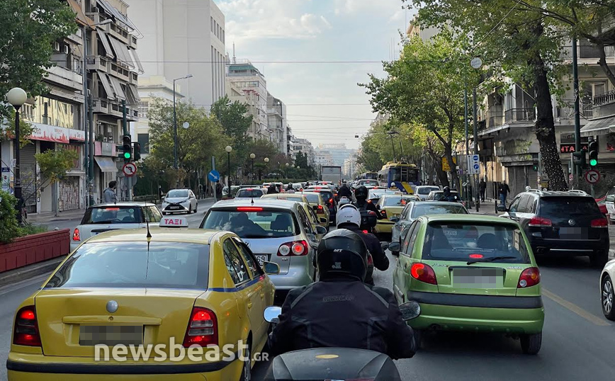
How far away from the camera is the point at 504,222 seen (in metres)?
7.93

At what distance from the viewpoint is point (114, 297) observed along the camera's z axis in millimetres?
4742

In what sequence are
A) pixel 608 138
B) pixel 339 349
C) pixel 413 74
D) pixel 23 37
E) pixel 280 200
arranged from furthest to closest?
pixel 413 74 > pixel 608 138 > pixel 23 37 > pixel 280 200 > pixel 339 349

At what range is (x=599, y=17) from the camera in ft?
64.2

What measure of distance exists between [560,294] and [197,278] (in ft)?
26.9

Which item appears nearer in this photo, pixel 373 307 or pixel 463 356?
pixel 373 307

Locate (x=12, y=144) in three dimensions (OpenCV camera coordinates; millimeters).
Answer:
(-17102, -2648, 40344)

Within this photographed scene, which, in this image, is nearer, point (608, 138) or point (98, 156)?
point (608, 138)

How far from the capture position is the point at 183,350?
4711mm

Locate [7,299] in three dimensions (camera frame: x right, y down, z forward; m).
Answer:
(-5.00, 1.82, 11.60)

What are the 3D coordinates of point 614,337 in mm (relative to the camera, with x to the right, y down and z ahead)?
(3730, 1785, 8453)

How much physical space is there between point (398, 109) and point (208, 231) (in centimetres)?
4210

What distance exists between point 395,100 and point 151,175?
93.7 ft

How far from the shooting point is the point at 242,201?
10359mm

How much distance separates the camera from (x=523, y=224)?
1571 cm

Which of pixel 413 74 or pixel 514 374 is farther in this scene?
pixel 413 74

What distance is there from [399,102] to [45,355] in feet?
142

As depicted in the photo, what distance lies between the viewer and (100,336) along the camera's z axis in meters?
4.66

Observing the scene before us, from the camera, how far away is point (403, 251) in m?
8.82

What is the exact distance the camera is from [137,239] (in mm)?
5734

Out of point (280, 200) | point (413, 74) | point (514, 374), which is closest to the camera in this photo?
point (514, 374)

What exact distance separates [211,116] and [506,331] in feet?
206

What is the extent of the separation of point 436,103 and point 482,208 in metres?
8.10
